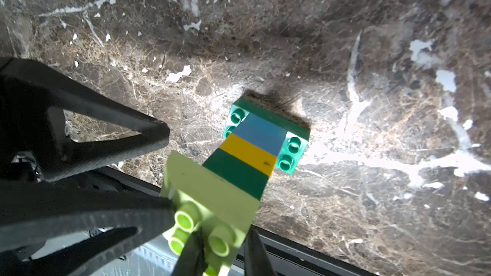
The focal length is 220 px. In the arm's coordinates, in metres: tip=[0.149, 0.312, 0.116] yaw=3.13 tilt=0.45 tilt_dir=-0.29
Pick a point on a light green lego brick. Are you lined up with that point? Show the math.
Light green lego brick: at (227, 206)
Going straight down, the gripper lands at: (222, 238)
Offset right in the picture ≈ 0.001 m
Offset up in the picture ≈ 0.014 m
Picture right, in the arm's axes = (cos(yaw), sin(yaw)) = (cos(3.13), sin(3.13)) = (-1.000, 0.012)
Picture up, in the arm's axes = (-sin(yaw), cos(yaw)) = (-0.012, -1.000)
Move = offset right * picture right + offset up * picture up = 0.001 * (-1.000, 0.012) + 0.014 * (-0.012, -1.000) = (-0.001, -0.014) m
New position = tip + move = (0.149, 0.312) + (-0.001, -0.014) = (0.148, 0.298) m
Distance to move = sqrt((-0.001)^2 + (-0.014)^2) = 0.014 m
Lined up (within 0.02 m)? 0.014 < 0.02, so yes
